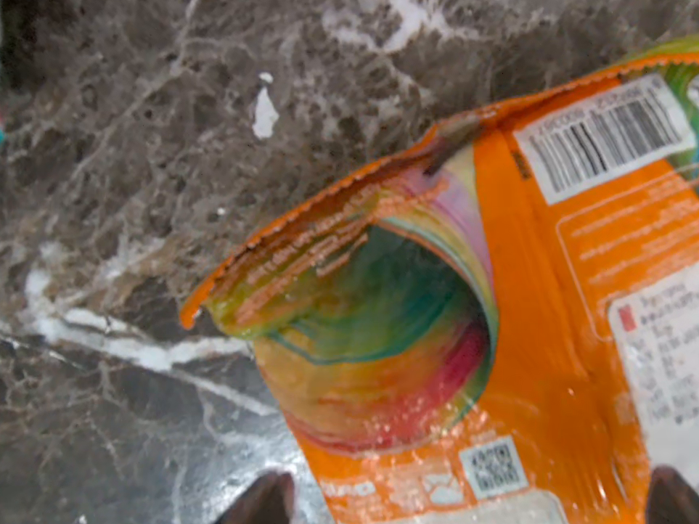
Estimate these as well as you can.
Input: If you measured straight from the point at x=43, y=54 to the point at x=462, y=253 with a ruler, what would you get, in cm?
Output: Approximately 10.8 cm.
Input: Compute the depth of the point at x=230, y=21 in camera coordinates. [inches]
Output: Around 4.9 in.
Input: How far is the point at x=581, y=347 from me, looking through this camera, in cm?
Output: Roughly 9.2 cm.
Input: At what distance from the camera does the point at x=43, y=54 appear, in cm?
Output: Depth: 13.1 cm.
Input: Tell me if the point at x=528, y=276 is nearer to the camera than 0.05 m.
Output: No.
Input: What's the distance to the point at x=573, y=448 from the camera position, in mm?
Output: The depth is 97 mm.
